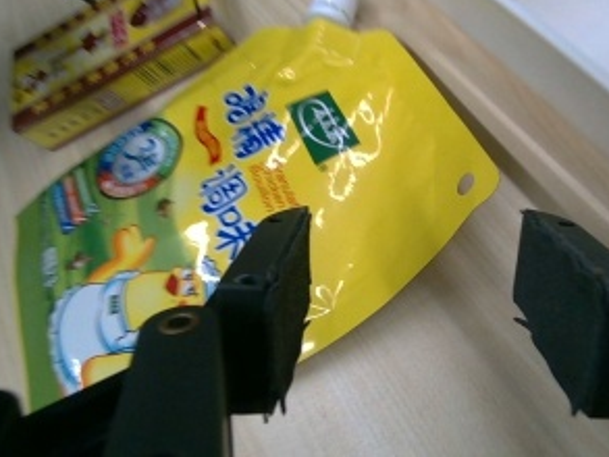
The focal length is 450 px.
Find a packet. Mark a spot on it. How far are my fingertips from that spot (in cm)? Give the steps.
Where the fingertips would meet: at (405, 234), depth ≈ 11.2 cm
Packet: at (312, 123), depth ≈ 18.1 cm
Forward = object depth − fingertip depth = 18.1 − 11.2 = 6.9 cm
Right of the fingertips ≈ -3.2 cm
Down from the fingertips ≈ -4.0 cm
Total distance = √(forward² + right² + down²) = √(6.9² + (-3.2)² + (-4.0)²) = 8.6 cm
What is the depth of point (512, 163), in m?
0.167
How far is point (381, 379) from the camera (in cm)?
15.5
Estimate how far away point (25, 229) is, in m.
0.215
